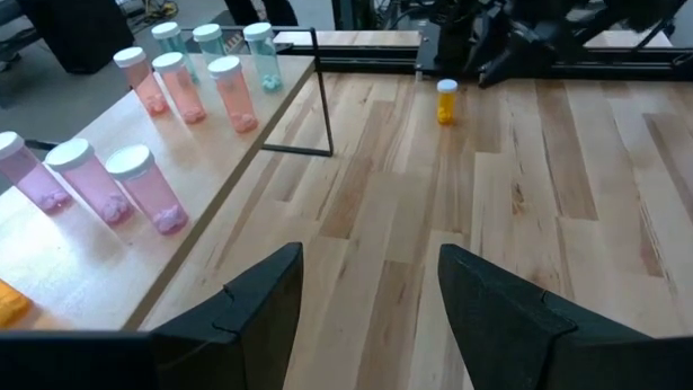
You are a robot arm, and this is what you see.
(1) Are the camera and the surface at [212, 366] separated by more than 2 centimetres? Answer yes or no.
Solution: Yes
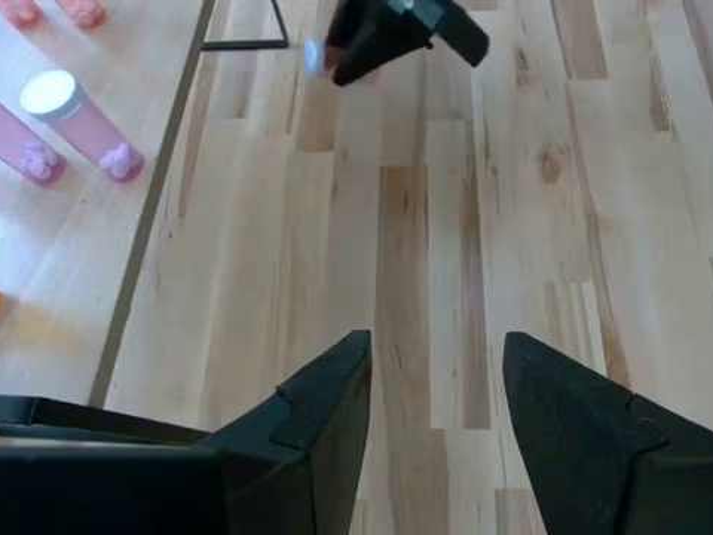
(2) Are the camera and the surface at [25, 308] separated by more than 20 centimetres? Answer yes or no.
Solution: Yes
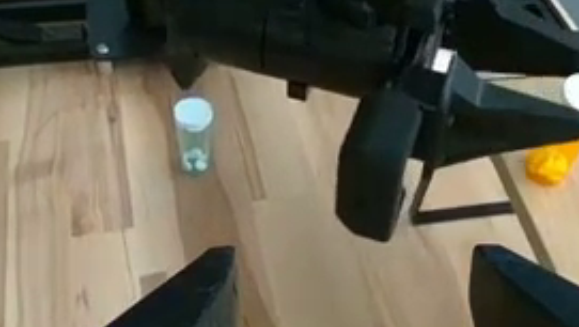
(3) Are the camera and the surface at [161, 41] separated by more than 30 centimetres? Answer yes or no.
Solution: Yes
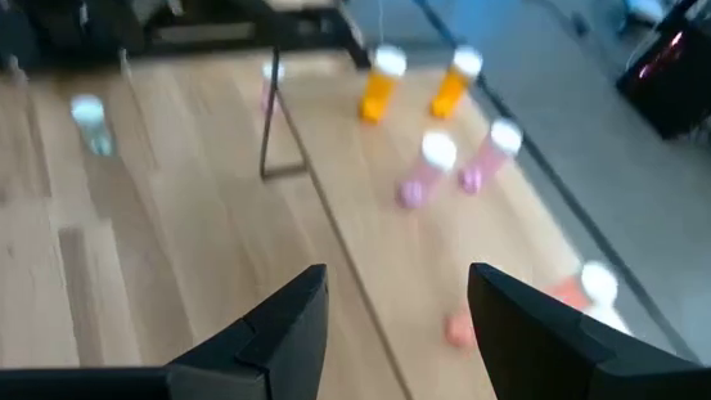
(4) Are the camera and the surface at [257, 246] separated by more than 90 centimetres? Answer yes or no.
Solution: No
